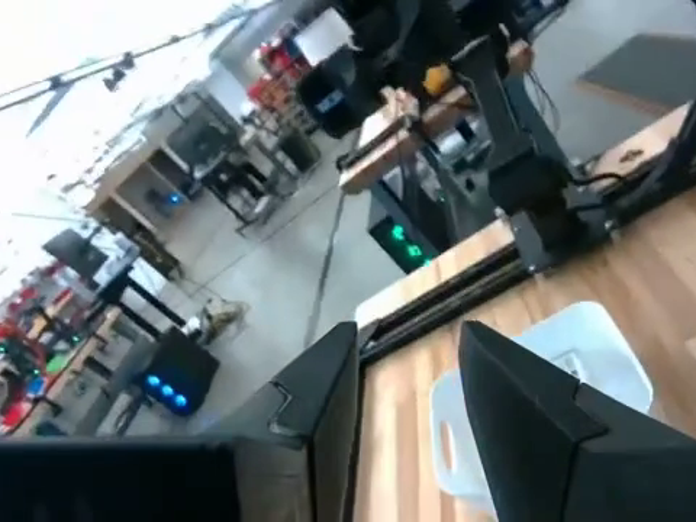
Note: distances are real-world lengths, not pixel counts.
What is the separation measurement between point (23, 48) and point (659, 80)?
484.3cm

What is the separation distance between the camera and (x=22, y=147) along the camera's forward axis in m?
4.624

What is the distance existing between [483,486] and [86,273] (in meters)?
4.650

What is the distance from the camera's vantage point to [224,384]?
12.428 feet

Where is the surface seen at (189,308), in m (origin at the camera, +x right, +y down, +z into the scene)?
(-1.780, 0.531, 5.385)

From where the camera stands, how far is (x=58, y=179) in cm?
478.4

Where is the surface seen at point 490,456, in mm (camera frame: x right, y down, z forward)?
(26, 36, 85)

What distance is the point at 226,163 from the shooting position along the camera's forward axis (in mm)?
5640

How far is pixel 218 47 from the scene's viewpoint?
512.8 centimetres

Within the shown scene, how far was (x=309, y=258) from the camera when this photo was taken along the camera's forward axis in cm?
454.8

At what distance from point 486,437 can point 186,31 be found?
18.893ft

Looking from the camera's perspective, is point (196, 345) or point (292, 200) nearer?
point (196, 345)

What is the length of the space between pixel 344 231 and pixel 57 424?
2.717m

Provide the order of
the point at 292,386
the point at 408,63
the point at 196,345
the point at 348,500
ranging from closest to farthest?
the point at 292,386
the point at 408,63
the point at 348,500
the point at 196,345

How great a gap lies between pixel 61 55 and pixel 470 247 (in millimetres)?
4930

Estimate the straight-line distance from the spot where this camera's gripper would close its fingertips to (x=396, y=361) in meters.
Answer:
0.646

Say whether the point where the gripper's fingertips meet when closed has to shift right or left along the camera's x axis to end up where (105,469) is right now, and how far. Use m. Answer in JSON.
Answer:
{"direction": "left", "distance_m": 0.034}

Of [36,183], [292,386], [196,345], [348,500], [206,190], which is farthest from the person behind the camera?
[206,190]

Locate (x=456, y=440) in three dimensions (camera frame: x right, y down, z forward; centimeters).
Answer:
(11.2, 18.5, 47.7)

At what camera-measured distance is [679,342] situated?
431mm

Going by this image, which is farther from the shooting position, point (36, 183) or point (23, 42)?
point (36, 183)

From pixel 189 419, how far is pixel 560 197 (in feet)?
12.337

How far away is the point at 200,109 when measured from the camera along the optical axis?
535.7 centimetres

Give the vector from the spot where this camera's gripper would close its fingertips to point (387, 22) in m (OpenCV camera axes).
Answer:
(0.017, -0.217, 0.278)

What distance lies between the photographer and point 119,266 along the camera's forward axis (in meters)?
4.544

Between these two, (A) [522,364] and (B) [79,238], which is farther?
(B) [79,238]

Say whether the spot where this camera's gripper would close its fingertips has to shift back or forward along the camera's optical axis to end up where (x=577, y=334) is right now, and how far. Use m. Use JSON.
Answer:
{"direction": "forward", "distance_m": 0.346}
